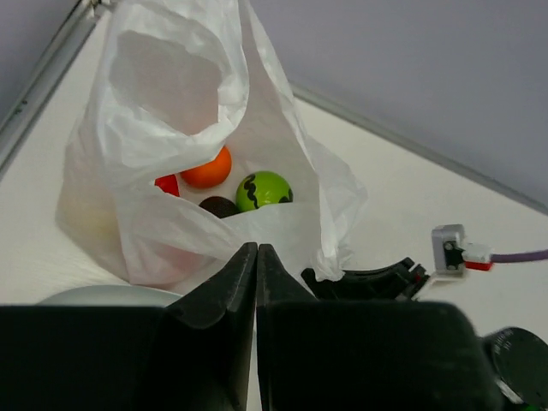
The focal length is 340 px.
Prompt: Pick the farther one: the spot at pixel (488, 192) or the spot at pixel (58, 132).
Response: The farther one is the spot at pixel (488, 192).

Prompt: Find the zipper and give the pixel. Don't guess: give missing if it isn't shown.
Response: missing

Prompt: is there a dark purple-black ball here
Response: Yes.

